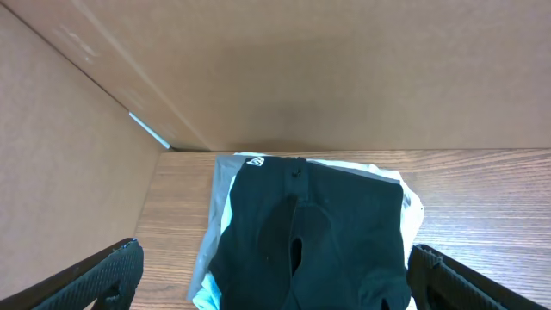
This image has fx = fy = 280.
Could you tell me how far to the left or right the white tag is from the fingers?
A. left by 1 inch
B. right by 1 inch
A
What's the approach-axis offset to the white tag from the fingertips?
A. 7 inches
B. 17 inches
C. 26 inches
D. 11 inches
D
